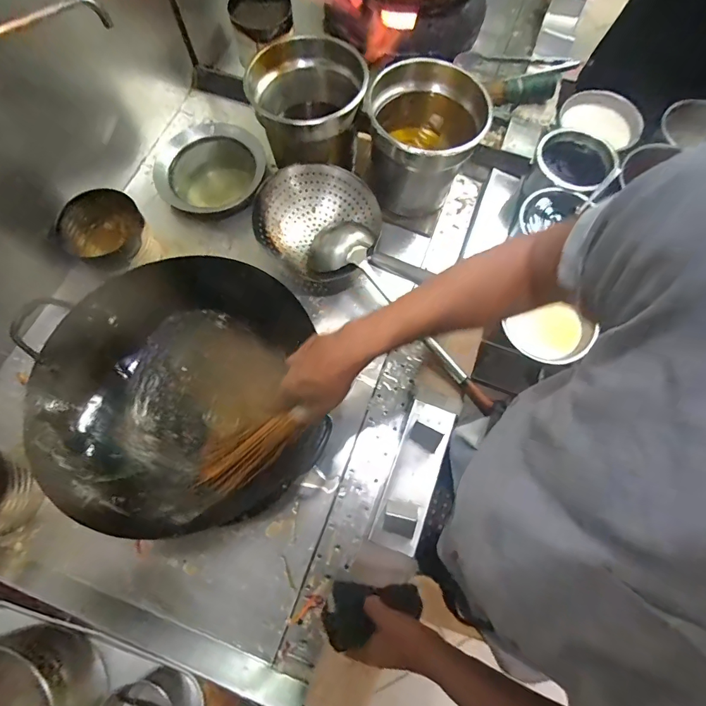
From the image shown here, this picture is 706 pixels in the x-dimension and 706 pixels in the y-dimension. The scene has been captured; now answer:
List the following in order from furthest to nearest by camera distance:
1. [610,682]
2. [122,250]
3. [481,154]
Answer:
[481,154], [122,250], [610,682]

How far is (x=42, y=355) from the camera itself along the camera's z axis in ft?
2.019

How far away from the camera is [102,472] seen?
1.957ft

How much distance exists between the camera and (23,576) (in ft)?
2.122

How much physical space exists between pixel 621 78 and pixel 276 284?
4.340 feet

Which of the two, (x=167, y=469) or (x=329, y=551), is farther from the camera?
(x=329, y=551)

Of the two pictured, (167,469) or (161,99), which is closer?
(167,469)

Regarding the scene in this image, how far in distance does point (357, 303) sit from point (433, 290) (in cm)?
41.7

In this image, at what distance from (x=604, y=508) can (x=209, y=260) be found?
0.667 metres

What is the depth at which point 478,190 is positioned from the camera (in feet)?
3.097

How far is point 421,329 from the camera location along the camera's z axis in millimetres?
434

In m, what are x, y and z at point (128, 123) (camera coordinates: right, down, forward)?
(-0.507, -0.519, 0.896)

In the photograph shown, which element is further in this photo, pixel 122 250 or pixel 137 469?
pixel 122 250

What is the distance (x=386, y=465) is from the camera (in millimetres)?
742

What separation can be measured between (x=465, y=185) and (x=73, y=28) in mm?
880

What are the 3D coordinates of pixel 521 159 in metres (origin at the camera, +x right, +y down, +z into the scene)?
(0.383, -0.439, 0.902)

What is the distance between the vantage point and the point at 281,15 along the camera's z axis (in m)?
0.947

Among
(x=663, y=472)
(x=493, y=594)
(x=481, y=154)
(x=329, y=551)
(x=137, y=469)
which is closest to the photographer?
(x=663, y=472)

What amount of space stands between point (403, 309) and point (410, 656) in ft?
1.389

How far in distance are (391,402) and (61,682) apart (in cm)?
64.6

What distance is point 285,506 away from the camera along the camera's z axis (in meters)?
0.719

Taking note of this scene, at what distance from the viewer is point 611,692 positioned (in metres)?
0.229

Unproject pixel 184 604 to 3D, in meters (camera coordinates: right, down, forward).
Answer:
(-0.293, 0.437, 0.691)
